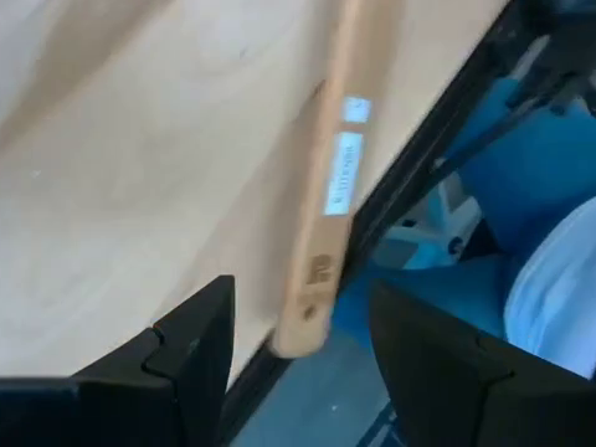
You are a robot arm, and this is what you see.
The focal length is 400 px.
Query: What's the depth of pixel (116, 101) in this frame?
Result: ~12.1 centimeters
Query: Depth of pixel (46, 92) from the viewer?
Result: ~11.0 centimeters
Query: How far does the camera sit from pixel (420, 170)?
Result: ~19.6 centimeters
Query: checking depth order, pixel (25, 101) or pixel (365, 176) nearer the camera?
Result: pixel (25, 101)
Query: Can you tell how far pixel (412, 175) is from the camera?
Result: ~19.6 centimeters
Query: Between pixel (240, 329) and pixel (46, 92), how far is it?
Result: ~11.7 centimeters
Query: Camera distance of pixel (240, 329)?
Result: ~17.5 centimeters
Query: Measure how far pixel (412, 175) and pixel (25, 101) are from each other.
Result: ~15.9 centimeters
